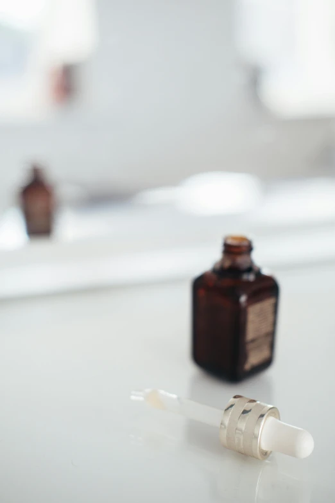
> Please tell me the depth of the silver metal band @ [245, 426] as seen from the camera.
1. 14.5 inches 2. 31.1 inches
1
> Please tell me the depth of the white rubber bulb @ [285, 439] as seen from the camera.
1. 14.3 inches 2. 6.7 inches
1
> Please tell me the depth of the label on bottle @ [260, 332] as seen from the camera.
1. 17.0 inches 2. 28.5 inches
1
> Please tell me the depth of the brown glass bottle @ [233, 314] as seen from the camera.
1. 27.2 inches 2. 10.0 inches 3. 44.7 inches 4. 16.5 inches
4
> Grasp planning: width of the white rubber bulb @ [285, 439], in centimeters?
1.3 centimeters
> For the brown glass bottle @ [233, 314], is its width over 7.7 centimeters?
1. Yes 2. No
2
